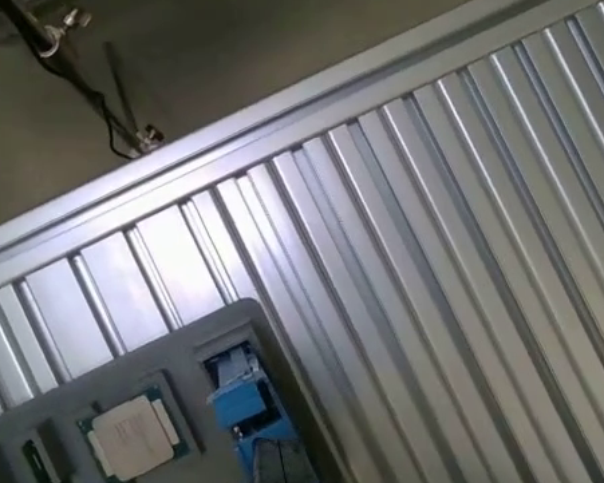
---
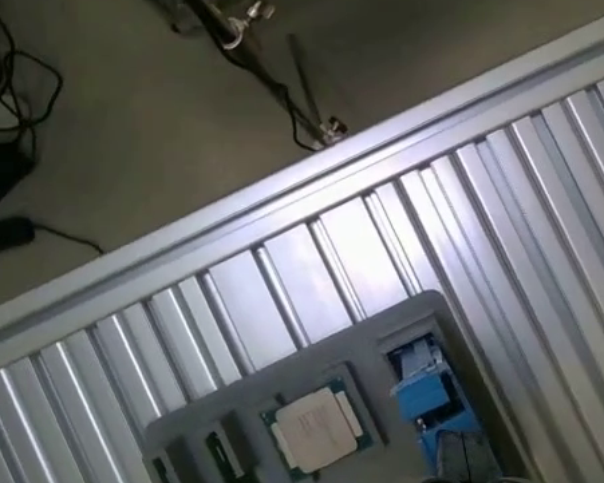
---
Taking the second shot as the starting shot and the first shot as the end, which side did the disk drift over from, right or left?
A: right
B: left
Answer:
A: right
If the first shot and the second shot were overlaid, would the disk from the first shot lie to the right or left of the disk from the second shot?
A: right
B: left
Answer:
B: left
